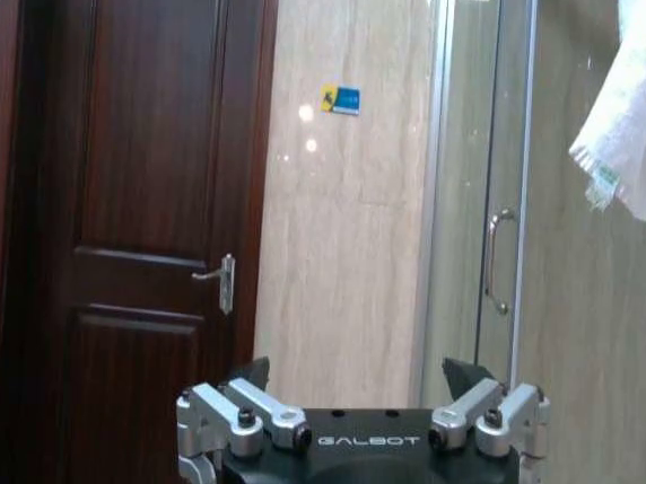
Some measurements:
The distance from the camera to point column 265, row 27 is 1142mm.
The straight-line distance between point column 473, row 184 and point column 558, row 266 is 346mm.
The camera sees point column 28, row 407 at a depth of 1213mm.
